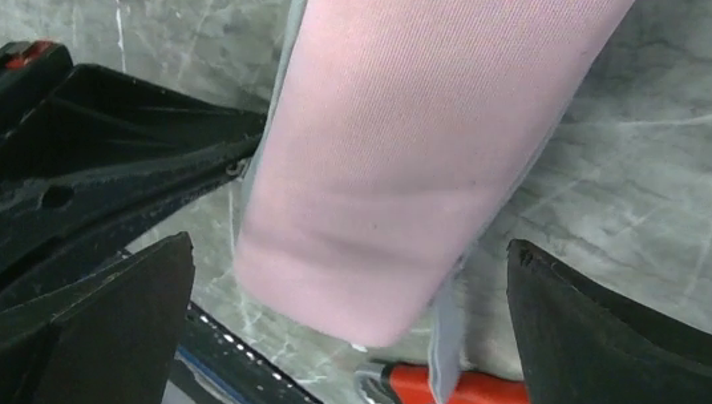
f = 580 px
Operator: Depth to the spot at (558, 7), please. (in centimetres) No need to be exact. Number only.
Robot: 12
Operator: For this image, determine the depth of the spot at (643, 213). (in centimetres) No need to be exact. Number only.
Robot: 18
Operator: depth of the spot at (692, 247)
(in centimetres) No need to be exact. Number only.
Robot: 17
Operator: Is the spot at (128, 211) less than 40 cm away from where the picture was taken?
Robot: Yes.
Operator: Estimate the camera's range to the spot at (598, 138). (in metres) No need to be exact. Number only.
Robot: 0.17
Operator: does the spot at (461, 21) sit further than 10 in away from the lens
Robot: No.
